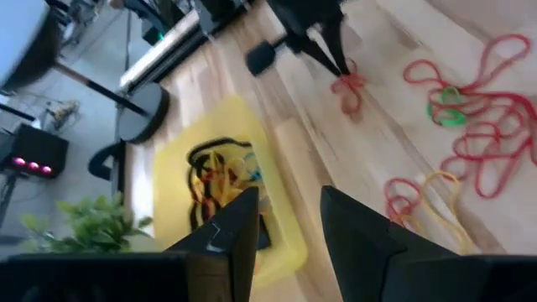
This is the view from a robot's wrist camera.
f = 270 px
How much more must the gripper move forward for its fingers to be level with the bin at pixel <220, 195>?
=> 0.249 meters
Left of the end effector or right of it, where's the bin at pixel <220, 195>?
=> left
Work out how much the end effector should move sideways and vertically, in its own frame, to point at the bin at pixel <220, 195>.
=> left: 0.083 meters and down: 0.133 meters
